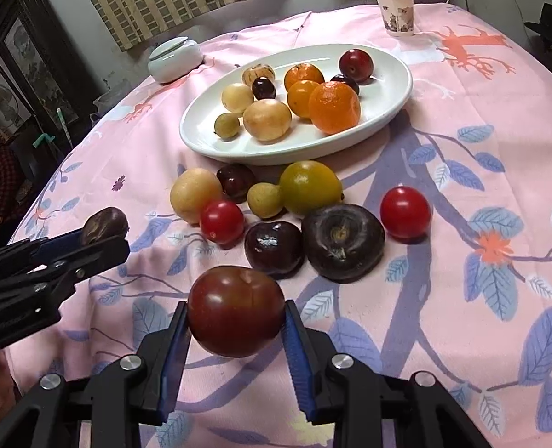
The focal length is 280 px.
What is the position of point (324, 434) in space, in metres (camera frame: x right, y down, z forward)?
(0.026, 0.097, 0.104)

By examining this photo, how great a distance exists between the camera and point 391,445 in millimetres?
84

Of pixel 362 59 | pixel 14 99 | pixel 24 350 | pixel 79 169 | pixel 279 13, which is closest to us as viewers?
pixel 24 350

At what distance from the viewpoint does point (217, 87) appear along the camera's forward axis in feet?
1.132

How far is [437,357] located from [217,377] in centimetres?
11.8

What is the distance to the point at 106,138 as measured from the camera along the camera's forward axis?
468 millimetres

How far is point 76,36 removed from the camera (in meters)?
1.100

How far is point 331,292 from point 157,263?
0.447 ft

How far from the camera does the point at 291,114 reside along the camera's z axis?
0.280m

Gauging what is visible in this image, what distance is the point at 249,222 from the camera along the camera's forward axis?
0.210 m

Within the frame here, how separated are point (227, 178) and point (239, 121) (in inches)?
4.62

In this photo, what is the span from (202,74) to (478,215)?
54.8 cm

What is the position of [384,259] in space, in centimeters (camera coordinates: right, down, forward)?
(6.5, 2.0, 15.8)

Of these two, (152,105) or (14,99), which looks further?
(14,99)

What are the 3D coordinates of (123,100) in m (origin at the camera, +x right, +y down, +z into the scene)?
(-0.377, -0.324, 0.597)

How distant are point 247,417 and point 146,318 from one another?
0.103 m

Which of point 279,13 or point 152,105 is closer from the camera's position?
point 152,105

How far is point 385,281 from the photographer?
0.493ft

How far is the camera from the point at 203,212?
0.194m

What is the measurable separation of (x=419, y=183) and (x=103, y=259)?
0.216 meters

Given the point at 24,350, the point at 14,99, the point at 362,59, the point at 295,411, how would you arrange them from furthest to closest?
the point at 14,99, the point at 362,59, the point at 24,350, the point at 295,411

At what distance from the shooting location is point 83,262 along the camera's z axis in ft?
0.435

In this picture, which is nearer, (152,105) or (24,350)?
(24,350)
